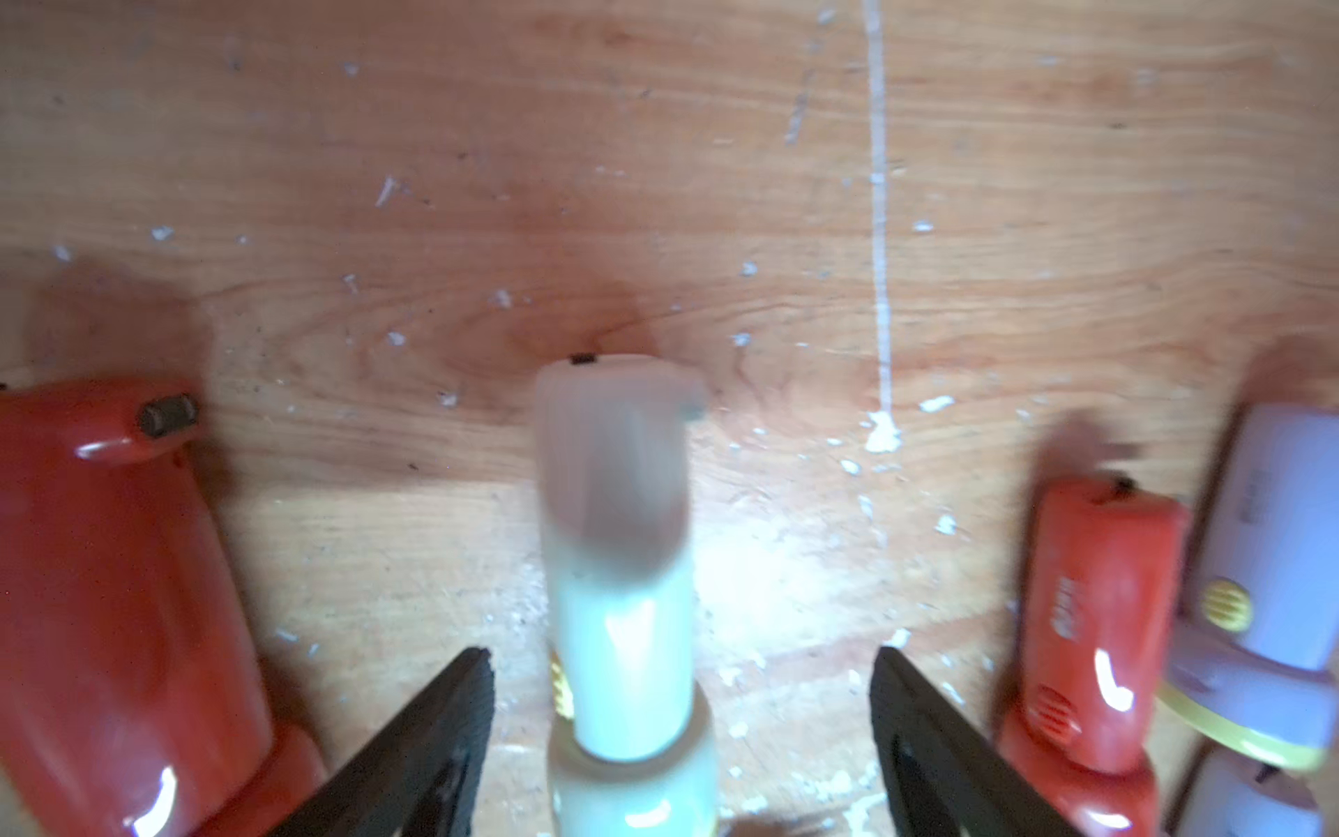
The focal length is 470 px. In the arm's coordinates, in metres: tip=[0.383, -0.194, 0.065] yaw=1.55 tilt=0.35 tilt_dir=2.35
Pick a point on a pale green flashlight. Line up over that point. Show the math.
Pale green flashlight: at (615, 653)
Spot straight below the gripper: (665, 628)
Offset right in the image ≈ -0.011 m
Offset up in the image ≈ -0.004 m
Image right, in the arm's axes = (cos(yaw), sin(yaw)) = (cos(1.55), sin(1.55)) = (0.021, 1.000)
Image up, in the arm's axes = (-sin(yaw), cos(yaw)) = (-1.000, 0.021)
Move = offset right × image right + offset up × image up = -0.011 × (0.021, 1.000) + (-0.004) × (-1.000, 0.021) = (0.004, -0.011) m
New position = tip + move = (0.383, -0.194) + (0.004, -0.011) = (0.387, -0.205) m
Length of the move = √(0.004² + (-0.011)²) = 0.012 m
Lined up before moving (within 0.02 m)? 0.012 < 0.02, so yes
